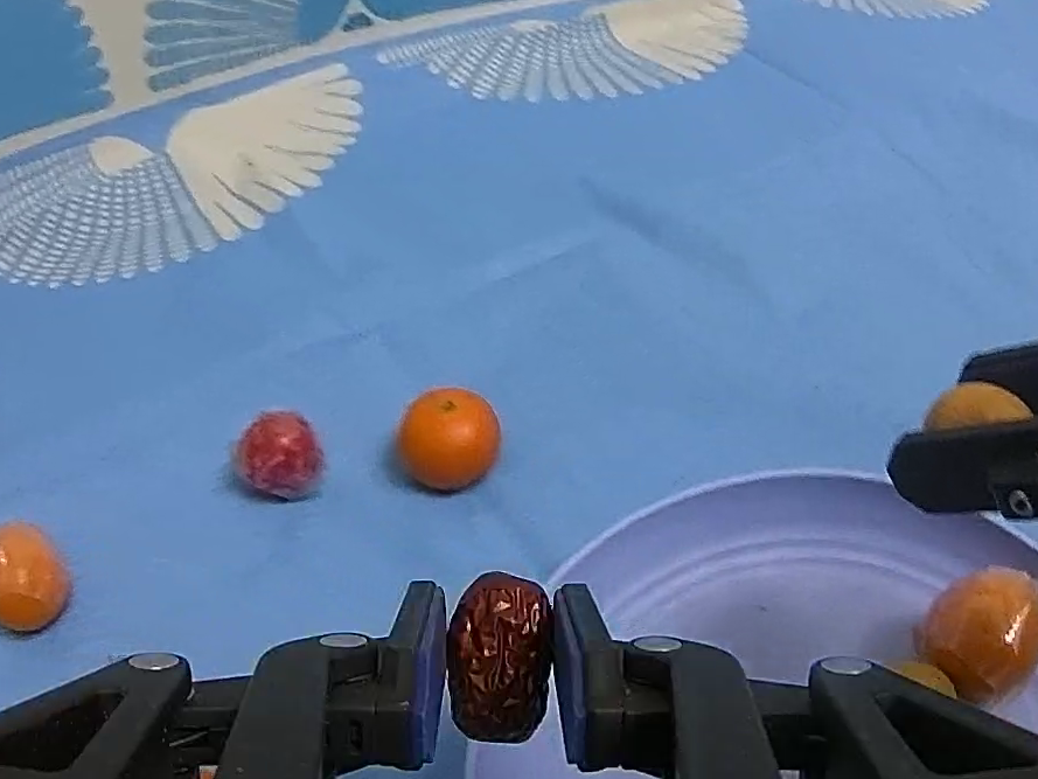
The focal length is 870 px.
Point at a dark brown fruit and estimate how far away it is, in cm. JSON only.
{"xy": [500, 642], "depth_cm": 13.7}
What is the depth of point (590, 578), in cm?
25.7
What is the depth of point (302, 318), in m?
0.391
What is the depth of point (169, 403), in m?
0.360
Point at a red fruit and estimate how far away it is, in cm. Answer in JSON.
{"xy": [279, 452], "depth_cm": 30.9}
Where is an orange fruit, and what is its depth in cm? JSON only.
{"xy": [447, 442], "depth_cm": 30.9}
